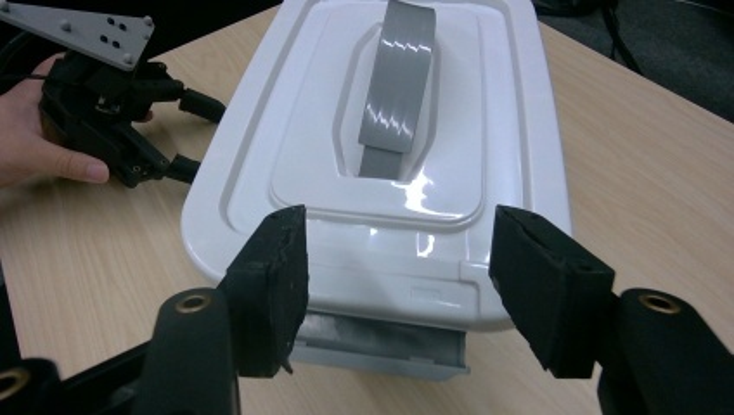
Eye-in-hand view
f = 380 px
The distance from the camera to point (87, 168) is 27.8 centimeters.
The nearer to the camera, of point (153, 251) and point (206, 246), is point (206, 246).
Depth comparison of point (565, 83) and point (253, 28): the farther is point (253, 28).
In camera coordinates, point (298, 102) has a depth of 19.9 centimeters.
Point (566, 18) appears at a camera distance of 151.9 centimeters.
In the real scene, point (253, 28) and point (206, 246) are separated by 40.7 centimeters, point to point.
